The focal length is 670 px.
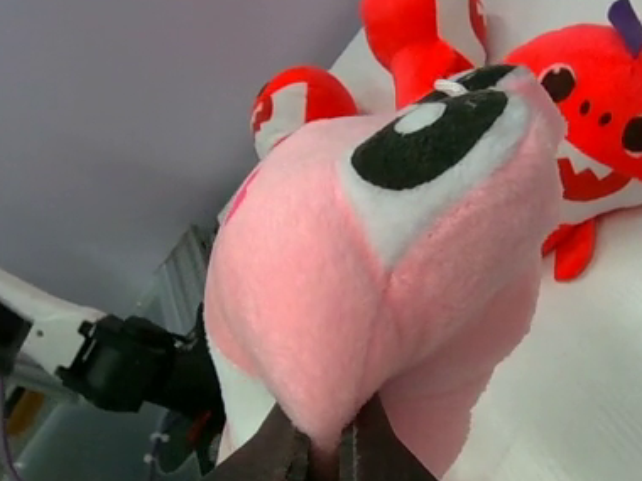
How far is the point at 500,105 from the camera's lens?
0.14 m

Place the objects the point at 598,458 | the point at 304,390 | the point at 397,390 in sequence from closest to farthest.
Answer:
the point at 304,390 < the point at 397,390 < the point at 598,458

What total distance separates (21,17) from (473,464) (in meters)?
0.66

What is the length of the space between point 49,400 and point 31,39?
0.50 metres

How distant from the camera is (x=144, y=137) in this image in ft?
2.80

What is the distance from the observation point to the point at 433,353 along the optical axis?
133 mm

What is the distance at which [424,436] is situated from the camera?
14.5cm

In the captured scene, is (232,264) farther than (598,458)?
No

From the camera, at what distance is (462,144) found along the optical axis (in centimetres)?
13.1

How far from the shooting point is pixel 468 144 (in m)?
0.13

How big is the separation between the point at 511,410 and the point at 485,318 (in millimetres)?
314

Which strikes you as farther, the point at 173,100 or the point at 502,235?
the point at 173,100

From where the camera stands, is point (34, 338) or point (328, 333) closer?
point (328, 333)

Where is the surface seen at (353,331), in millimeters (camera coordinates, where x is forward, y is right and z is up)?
(116, 6, -16)

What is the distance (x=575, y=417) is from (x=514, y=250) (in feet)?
0.99

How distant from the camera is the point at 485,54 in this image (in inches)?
23.77

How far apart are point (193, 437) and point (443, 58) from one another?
440 millimetres

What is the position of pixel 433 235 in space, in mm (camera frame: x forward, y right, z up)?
(122, 21, 1)

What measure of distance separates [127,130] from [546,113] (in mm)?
769

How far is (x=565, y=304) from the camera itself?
42.9 centimetres

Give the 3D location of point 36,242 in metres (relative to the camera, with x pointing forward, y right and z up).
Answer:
(0.885, -0.367, -0.004)

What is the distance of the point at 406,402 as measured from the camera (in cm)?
13.7

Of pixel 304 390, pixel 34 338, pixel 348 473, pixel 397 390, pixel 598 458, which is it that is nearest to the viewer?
pixel 348 473
